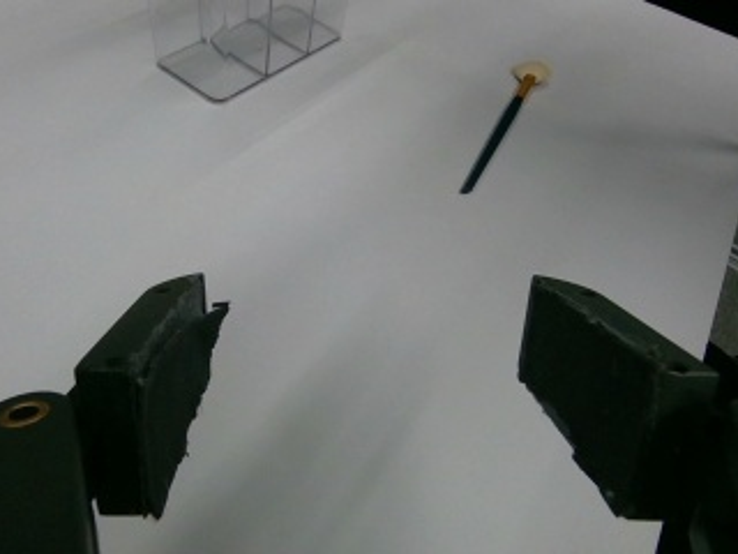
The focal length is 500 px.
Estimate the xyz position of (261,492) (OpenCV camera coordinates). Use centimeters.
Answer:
(-4.0, 7.9, 18.1)

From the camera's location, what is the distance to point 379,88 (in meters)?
0.34

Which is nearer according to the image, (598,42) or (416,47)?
(416,47)

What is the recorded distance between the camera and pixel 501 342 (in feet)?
0.80

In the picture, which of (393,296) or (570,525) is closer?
(570,525)

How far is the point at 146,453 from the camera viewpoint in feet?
0.22

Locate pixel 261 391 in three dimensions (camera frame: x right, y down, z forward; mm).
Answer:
(-45, 47, 203)

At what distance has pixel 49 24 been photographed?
1.015ft

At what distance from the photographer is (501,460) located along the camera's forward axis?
21.0 cm

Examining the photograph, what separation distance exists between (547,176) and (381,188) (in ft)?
0.36

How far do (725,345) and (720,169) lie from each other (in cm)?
94.3

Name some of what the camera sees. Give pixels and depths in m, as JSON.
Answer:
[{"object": "organizer", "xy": [238, 47], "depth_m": 0.283}]

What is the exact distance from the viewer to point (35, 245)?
0.712 ft

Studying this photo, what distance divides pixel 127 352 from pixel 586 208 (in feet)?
0.98

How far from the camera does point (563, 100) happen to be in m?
0.38

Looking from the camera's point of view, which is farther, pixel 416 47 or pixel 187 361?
pixel 416 47

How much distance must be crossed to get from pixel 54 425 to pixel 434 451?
168mm

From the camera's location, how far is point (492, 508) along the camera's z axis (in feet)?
0.65
